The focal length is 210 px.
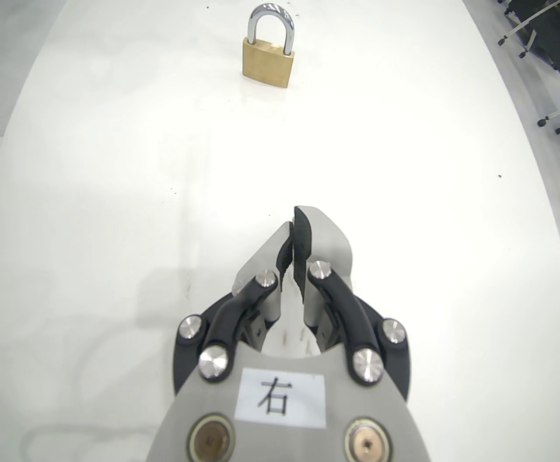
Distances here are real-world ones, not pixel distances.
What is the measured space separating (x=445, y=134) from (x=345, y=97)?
4.85 inches

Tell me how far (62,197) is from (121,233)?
0.06 meters

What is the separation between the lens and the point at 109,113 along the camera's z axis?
16.6 cm

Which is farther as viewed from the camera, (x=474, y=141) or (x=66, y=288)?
(x=474, y=141)

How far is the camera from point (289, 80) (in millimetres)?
206

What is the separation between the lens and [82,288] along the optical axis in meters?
0.13

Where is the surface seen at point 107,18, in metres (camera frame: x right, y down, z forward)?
(-0.194, -0.221, 0.193)

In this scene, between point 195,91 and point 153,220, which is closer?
point 153,220

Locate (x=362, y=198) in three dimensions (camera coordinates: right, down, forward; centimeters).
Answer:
(7.0, -1.9, 18.4)

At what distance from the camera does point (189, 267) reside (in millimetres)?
146

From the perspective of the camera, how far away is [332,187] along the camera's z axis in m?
0.18

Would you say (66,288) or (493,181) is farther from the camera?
(493,181)

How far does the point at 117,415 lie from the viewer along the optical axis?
0.12 metres

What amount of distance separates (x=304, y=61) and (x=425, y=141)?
0.511ft

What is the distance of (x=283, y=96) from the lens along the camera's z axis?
0.653 feet

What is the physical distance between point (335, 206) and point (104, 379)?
0.681ft

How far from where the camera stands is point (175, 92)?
0.594ft
